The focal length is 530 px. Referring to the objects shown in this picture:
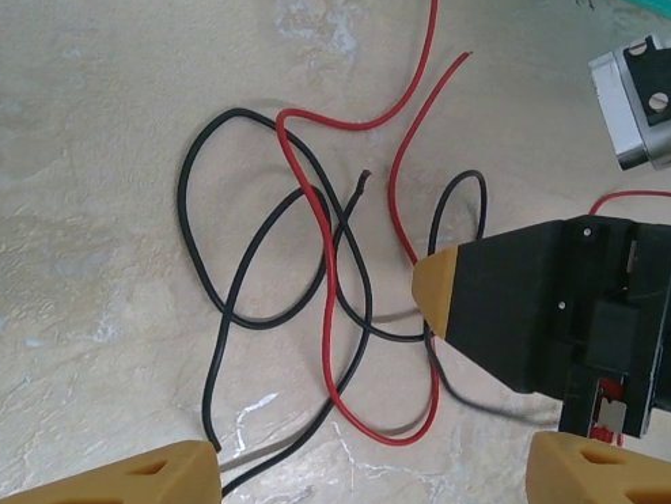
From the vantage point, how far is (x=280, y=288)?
8.88 inches

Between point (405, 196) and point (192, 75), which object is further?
point (405, 196)

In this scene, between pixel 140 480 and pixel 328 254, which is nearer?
pixel 140 480

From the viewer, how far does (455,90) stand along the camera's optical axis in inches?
11.21

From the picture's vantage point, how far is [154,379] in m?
0.197

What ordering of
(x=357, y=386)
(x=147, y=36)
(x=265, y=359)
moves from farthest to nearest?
1. (x=357, y=386)
2. (x=265, y=359)
3. (x=147, y=36)

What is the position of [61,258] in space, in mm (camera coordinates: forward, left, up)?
(183, 92, -2)

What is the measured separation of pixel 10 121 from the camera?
176 mm

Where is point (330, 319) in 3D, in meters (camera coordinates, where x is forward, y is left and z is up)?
(0.235, 0.002, -0.030)

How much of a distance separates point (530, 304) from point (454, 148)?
5.37 inches

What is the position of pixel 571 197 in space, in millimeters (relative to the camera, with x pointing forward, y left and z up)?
(339, -154, 36)

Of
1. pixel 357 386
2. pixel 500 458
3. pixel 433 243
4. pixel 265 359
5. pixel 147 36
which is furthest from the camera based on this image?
pixel 500 458

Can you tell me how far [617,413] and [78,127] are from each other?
19.4 centimetres

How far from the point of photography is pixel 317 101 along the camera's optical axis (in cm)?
23.8

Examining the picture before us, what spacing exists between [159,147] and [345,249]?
9.0cm

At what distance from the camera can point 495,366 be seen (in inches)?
7.01

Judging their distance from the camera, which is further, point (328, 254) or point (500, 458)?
point (500, 458)

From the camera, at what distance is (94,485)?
7.5 centimetres

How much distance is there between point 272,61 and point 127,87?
0.202ft

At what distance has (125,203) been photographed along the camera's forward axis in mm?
194

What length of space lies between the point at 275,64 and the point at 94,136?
8.0 cm

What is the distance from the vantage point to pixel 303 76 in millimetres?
235

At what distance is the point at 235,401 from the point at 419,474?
0.109 m
